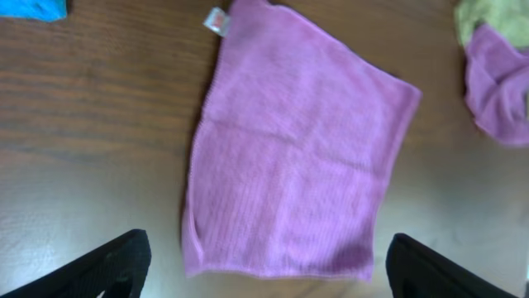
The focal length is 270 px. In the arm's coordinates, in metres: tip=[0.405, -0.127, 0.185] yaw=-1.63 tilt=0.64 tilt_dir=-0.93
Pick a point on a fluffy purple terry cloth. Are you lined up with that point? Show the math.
Fluffy purple terry cloth: at (307, 112)
Where the gripper would land, going straight down: (168, 172)
Gap right in the picture: about 0.159 m
Gap up in the picture: about 0.065 m
Picture right, in the arm's axes = (cos(yaw), sin(yaw)) = (cos(-1.63), sin(-1.63)) = (-0.059, -0.998)
Picture up, in the arm's axes = (-sin(yaw), cos(yaw)) = (0.998, -0.059)
Move = gap right * picture right + gap up * picture up = 0.159 * (-0.059, -0.998) + 0.065 * (0.998, -0.059) = (0.055, -0.163) m
New position = tip + move = (0.405, -0.127) + (0.055, -0.163) = (0.460, -0.290) m
Distance to move = sqrt(0.055^2 + (-0.163)^2) = 0.172 m
Lined up (within 0.02 m)? 0.172 >= 0.02, so no
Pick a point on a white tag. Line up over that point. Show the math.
White tag: at (217, 20)
Where the gripper would land, going straight down: (168, 172)
Gap right in the picture: about 0.046 m
Gap up in the picture: about 0.150 m
Picture right, in the arm's axes = (cos(yaw), sin(yaw)) = (cos(-1.63), sin(-1.63)) = (-0.059, -0.998)
Picture up, in the arm's axes = (-sin(yaw), cos(yaw)) = (0.998, -0.059)
Move = gap right * picture right + gap up * picture up = 0.046 * (-0.059, -0.998) + 0.150 * (0.998, -0.059) = (0.147, -0.055) m
New position = tip + move = (0.405, -0.127) + (0.147, -0.055) = (0.552, -0.182) m
Distance to move = sqrt(0.147^2 + (-0.055)^2) = 0.157 m
Lined up to begin with (within 0.02 m)? 0.157 >= 0.02, so no
